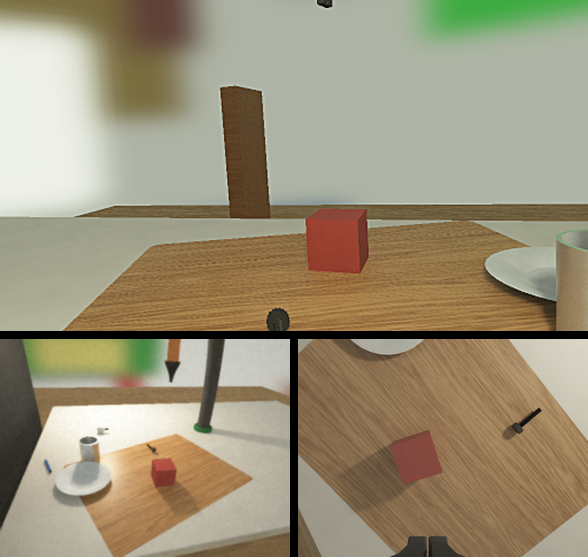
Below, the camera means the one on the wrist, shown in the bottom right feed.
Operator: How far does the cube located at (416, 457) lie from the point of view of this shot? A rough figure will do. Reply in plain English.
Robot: 369mm, roughly.
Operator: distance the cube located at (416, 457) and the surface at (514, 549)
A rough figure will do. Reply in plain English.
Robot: 264mm or so.
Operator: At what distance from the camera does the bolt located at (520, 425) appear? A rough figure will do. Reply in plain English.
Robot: About 417mm.
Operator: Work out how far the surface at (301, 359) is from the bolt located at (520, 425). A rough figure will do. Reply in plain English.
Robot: Around 372mm, point to point.
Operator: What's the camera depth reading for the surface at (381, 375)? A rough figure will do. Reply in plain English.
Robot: Roughly 406mm.
